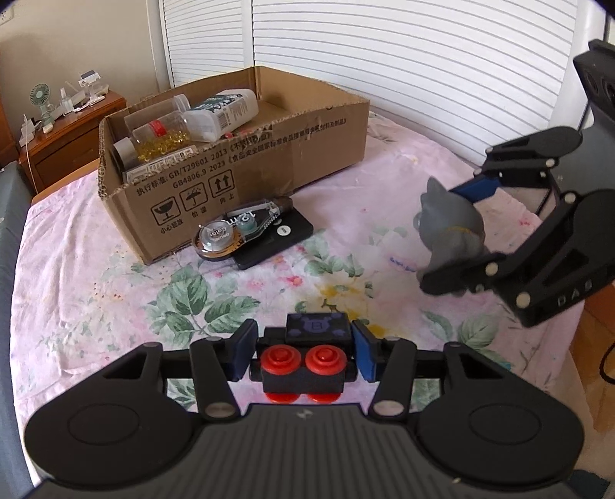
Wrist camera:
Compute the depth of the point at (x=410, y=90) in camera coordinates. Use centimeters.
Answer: 44.7 centimeters
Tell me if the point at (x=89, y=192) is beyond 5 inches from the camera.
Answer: Yep
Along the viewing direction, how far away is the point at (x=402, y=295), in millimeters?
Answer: 199 millimeters
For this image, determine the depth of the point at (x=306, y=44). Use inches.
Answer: 20.8 inches
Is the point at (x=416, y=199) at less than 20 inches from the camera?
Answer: Yep
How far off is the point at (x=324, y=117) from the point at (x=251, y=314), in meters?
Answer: 0.171 meters
